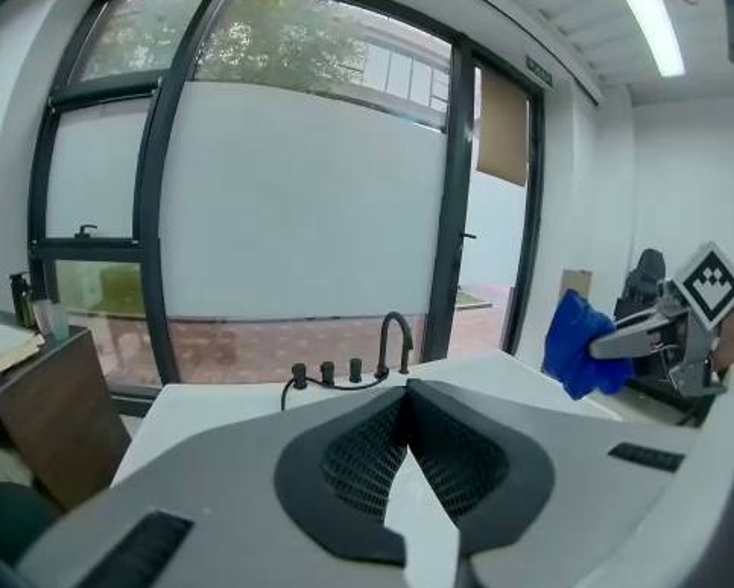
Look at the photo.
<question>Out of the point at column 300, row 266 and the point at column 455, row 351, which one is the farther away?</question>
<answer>the point at column 455, row 351</answer>
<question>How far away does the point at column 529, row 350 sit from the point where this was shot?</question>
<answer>1.672 m</answer>
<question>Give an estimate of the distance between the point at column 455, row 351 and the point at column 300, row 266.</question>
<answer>1.381 m</answer>
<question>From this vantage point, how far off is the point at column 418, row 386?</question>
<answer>0.102 m</answer>
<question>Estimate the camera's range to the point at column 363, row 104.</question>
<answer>1.036 m</answer>
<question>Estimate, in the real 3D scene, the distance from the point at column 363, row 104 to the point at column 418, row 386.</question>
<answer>1.434 m</answer>
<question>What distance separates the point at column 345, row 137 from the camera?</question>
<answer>1.065 m</answer>
